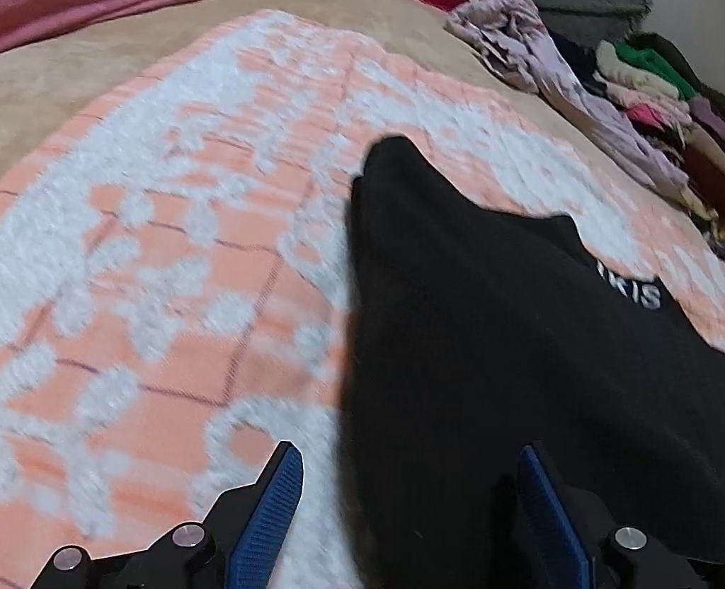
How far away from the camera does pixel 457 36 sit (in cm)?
88.1

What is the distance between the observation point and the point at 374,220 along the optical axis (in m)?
0.186

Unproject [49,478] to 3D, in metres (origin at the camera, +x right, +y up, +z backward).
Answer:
(-0.094, -0.049, -0.095)

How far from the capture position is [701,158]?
4.313ft

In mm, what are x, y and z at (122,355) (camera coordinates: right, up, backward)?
(-83, -18, -132)

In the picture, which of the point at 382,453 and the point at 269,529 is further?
the point at 382,453

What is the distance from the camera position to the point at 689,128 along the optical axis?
1.301 meters

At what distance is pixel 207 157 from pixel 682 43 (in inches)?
95.14

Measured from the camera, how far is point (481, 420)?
0.134 m

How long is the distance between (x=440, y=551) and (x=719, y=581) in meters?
0.079

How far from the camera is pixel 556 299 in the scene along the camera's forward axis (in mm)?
206

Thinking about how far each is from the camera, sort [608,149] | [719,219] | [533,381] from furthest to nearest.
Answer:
[719,219]
[608,149]
[533,381]

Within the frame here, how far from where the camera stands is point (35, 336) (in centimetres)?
12.2

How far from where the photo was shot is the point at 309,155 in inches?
9.96

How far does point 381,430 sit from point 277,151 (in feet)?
0.583

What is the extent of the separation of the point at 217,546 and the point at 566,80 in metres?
0.975

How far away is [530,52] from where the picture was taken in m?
0.797

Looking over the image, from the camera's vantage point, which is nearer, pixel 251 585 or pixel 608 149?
pixel 251 585

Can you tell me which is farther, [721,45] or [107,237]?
[721,45]

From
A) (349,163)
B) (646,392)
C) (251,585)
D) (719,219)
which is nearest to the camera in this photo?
(251,585)

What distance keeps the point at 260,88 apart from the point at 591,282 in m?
0.274

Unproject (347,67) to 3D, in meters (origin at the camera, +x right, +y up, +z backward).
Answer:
(-0.020, 0.233, -0.404)

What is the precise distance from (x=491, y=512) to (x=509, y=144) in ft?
1.331
